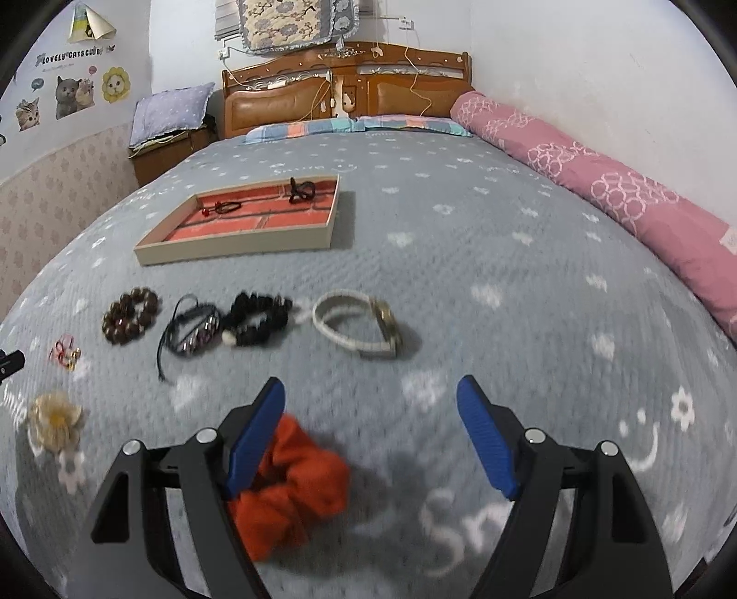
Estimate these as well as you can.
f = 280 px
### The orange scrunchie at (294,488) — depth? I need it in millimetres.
118 mm.

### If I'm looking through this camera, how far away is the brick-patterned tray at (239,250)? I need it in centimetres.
Approximately 35.3 cm.

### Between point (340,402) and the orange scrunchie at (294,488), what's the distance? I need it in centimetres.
Just about 8.4 cm.

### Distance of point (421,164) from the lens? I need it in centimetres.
Estimated at 72.9 cm.

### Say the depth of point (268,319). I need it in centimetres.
24.7 cm from the camera.

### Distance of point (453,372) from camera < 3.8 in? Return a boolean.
False

